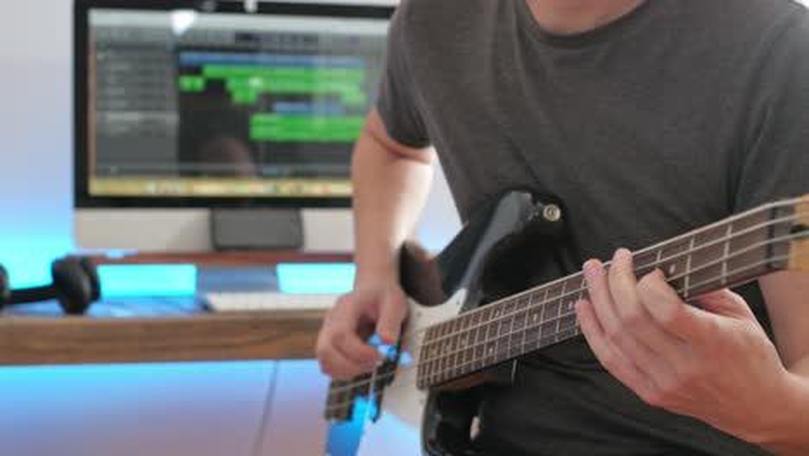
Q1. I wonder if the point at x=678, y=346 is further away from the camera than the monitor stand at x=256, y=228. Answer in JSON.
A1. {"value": false}

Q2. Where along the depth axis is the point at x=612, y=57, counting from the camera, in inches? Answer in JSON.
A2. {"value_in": 100.3}

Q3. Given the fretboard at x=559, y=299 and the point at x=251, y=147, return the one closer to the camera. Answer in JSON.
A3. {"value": "fretboard at x=559, y=299"}

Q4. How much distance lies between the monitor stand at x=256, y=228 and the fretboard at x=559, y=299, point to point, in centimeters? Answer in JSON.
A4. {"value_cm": 151.1}

